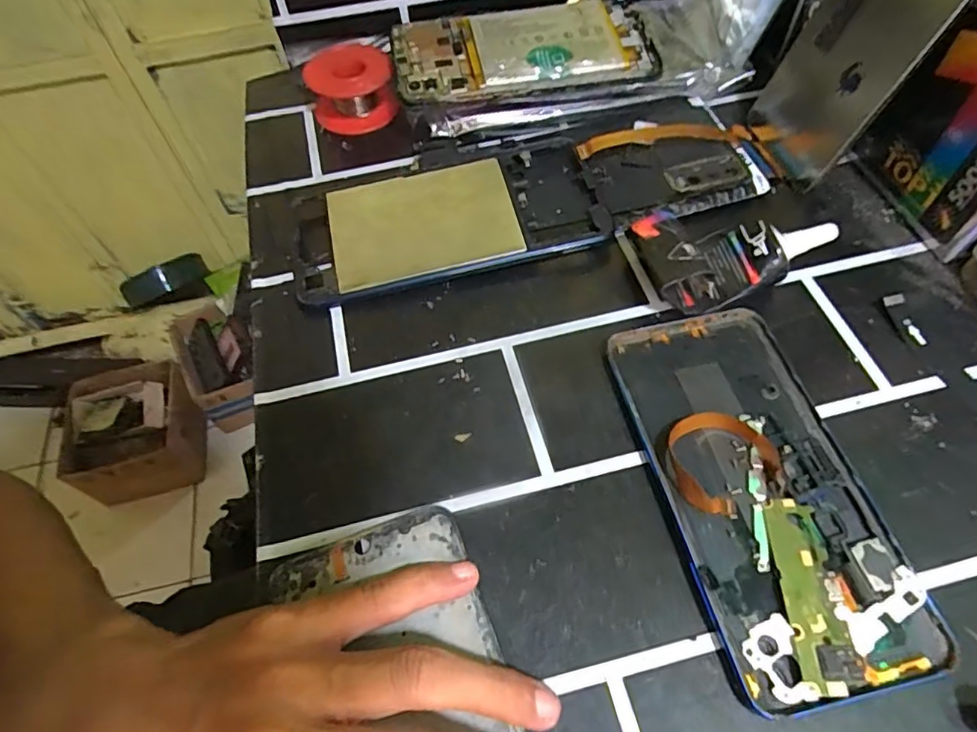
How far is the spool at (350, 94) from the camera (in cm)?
36.2
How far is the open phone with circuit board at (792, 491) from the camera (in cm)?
22.9
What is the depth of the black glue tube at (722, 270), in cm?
27.5
